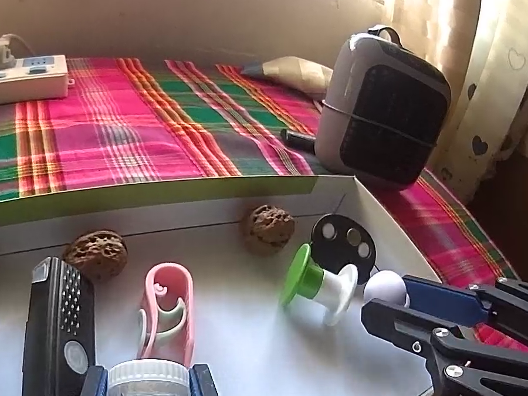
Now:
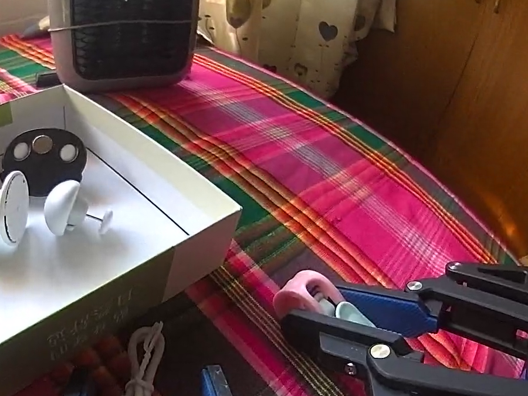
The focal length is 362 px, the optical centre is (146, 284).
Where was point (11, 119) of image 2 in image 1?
[310, 191]
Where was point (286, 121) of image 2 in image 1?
[468, 254]
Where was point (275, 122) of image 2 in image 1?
[462, 254]
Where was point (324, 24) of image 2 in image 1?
[478, 138]
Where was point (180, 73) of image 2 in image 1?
[407, 185]
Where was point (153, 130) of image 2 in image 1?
hidden
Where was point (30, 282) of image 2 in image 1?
[336, 358]
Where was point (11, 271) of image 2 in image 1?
[321, 344]
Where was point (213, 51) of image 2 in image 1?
hidden
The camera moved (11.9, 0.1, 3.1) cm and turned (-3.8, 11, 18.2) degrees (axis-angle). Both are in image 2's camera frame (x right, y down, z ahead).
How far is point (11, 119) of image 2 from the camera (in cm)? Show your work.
Same point in image 1: (310, 191)
Lens distortion: too large to triangulate
Estimated depth ≈ 19.0 cm
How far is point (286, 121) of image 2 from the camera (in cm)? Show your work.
Same point in image 1: (468, 254)
Lens distortion: too large to triangulate
Estimated depth ≈ 26.5 cm
